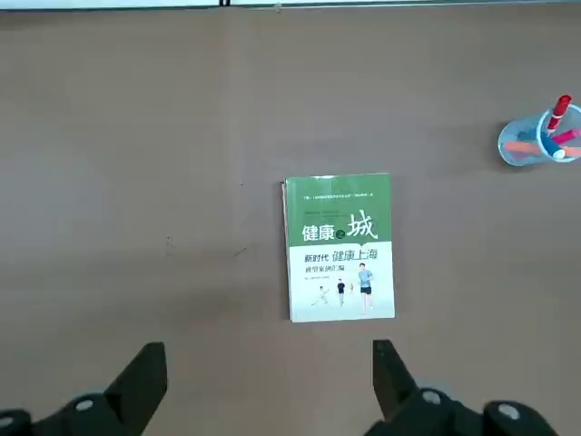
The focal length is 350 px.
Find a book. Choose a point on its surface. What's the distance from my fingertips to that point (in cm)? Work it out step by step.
Where the fingertips would meet: pixel (272, 342), depth ≈ 15.6 cm
Book: pixel (338, 215), depth ≈ 57.5 cm
Ahead = object depth - fingertip depth = 57.5 - 15.6 = 41.9 cm
Right of the fingertips ≈ 8.4 cm
Down from the fingertips ≈ -6.1 cm
Distance = √(ahead² + right² + down²) = √(41.9² + 8.4² + (-6.1)²) = 43.2 cm
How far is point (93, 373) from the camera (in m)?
0.60
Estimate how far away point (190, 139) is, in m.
0.60
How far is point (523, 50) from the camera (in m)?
0.63
